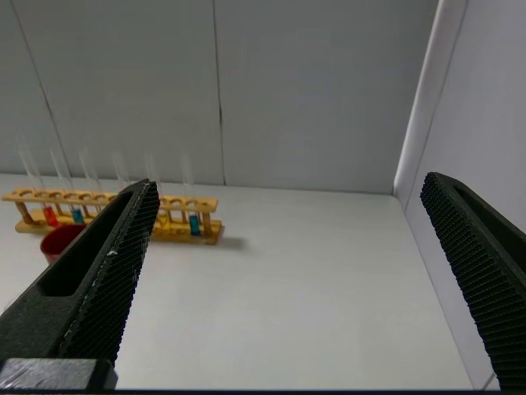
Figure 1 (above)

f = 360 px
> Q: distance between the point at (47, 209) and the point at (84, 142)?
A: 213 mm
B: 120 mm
A
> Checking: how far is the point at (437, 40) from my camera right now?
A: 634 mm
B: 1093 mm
A
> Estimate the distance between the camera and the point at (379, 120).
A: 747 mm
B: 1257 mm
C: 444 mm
A
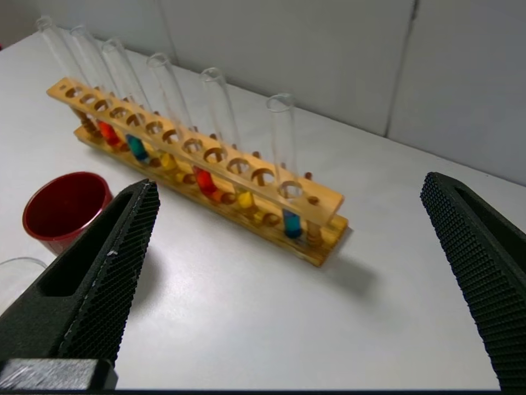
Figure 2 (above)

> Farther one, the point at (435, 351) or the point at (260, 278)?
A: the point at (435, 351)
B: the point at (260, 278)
B
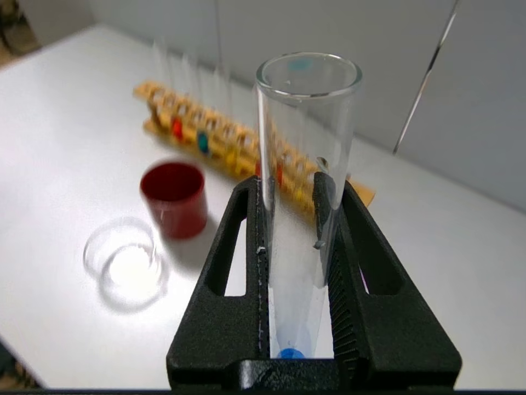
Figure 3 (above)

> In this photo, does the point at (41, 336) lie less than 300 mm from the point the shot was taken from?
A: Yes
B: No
B
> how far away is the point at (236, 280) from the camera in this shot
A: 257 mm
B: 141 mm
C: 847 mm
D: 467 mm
D
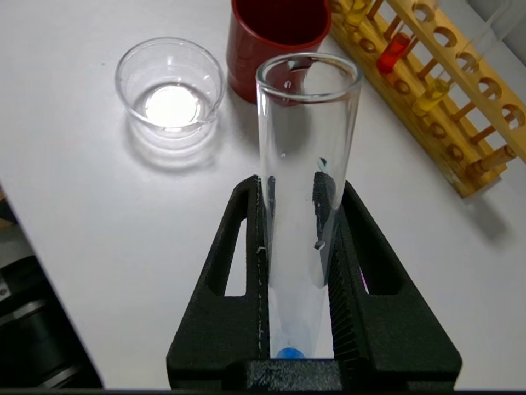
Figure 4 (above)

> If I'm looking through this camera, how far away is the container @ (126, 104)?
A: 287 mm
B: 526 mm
A
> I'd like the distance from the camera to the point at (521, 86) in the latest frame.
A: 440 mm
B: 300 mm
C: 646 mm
A
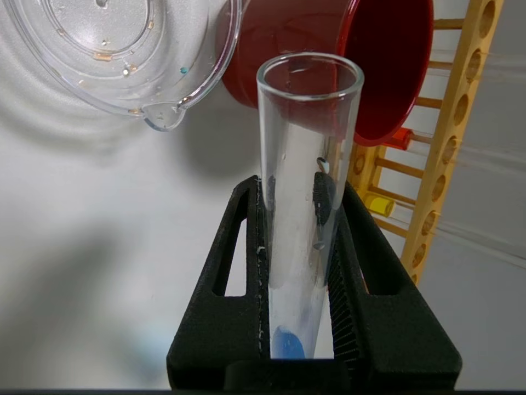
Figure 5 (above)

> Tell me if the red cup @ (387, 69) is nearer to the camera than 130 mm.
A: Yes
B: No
B
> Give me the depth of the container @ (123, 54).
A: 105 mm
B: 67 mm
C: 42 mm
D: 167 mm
D
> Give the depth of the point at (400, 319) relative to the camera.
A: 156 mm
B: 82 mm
B
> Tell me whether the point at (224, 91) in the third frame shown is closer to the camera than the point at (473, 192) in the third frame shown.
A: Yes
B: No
B
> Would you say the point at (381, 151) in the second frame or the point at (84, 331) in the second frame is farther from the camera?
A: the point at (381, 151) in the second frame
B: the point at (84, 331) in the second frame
A
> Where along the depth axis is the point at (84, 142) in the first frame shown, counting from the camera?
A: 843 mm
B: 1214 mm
A
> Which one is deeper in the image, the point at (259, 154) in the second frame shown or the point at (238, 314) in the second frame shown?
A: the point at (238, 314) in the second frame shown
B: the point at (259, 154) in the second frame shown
B
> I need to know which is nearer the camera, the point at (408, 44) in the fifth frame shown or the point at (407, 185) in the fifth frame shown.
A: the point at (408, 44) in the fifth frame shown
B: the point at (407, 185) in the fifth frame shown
A
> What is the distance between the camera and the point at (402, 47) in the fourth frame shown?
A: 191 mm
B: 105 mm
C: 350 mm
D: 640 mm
C
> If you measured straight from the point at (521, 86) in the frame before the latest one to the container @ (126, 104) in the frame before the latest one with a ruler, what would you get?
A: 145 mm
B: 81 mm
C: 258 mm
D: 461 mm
D
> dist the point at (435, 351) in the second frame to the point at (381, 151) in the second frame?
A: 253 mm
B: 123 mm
A
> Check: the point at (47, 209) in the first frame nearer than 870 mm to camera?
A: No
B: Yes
B
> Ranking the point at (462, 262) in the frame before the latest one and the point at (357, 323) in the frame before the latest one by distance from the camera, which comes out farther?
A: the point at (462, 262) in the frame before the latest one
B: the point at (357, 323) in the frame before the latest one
A
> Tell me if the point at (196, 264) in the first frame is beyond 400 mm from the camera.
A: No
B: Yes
B
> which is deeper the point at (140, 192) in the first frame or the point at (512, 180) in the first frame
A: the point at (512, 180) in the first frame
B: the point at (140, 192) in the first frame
A
